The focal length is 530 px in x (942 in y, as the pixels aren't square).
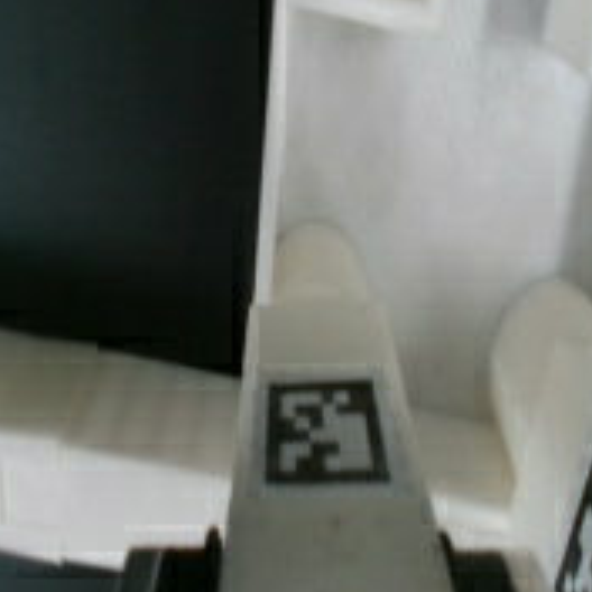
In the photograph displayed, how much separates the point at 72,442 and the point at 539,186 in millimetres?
130

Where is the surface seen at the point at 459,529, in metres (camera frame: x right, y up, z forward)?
(0.043, -0.034, 0.140)

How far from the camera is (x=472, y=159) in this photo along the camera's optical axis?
144 mm

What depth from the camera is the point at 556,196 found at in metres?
0.15

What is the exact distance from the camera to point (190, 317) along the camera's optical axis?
15.7 centimetres

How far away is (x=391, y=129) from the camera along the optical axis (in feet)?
0.47

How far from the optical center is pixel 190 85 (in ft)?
0.47

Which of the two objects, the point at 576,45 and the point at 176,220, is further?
the point at 176,220

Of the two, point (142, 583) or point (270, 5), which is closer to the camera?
point (142, 583)

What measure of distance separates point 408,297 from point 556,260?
41 mm

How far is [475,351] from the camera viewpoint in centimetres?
15.7

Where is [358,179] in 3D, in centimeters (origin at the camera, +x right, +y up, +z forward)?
(1.7, 1.8, 14.6)

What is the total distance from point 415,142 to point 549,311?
0.142 ft

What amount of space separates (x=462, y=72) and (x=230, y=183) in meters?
0.06

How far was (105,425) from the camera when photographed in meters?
0.14

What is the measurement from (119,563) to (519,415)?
0.11 metres

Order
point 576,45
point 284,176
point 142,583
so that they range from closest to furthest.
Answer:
point 142,583
point 576,45
point 284,176

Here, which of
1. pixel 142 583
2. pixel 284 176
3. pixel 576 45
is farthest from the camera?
pixel 284 176

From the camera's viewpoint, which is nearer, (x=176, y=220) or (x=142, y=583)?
(x=142, y=583)

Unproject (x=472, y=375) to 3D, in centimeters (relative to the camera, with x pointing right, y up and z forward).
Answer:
(5.3, -1.3, 15.9)

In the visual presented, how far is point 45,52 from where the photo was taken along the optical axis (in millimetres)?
141

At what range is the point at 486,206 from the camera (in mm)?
147
